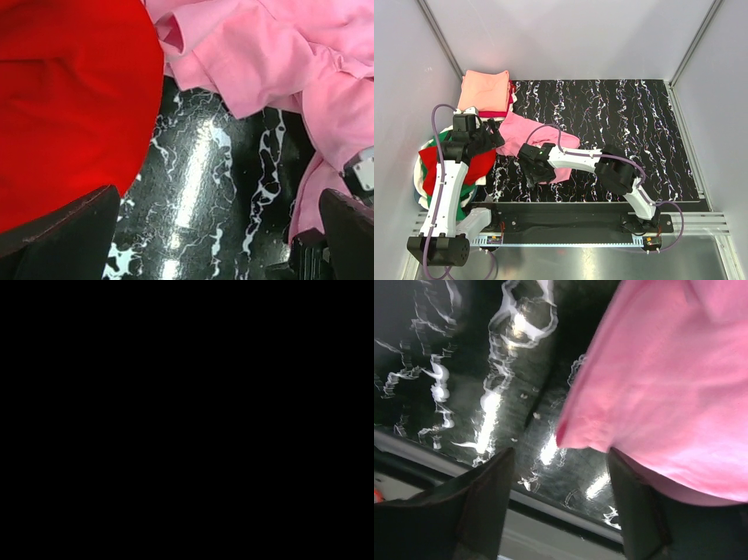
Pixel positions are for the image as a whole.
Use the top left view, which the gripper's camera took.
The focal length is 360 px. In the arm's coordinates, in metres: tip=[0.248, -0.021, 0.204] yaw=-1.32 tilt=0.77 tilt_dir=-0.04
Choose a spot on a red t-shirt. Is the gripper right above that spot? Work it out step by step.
Red t-shirt: at (20, 90)
Spot straight below the gripper: (166, 140)
Offset right in the image ≈ -0.094 m
Offset up in the image ≈ 0.044 m
Image right, in the arm's axes = (cos(yaw), sin(yaw)) = (cos(-1.32), sin(-1.32)) = (0.248, -0.969)
Image up, in the arm's axes = (-sin(yaw), cos(yaw)) = (0.969, 0.248)
Move = offset right × image right + offset up × image up = -0.094 × (0.248, -0.969) + 0.044 × (0.969, 0.248) = (0.019, 0.102) m
Goal = tip + move = (0.248, -0.021) + (0.019, 0.102) = (0.267, 0.081) m
Distance to move = √(0.019² + 0.102²) = 0.104 m
Lined up (within 0.02 m)? 0.104 ≥ 0.02, so no
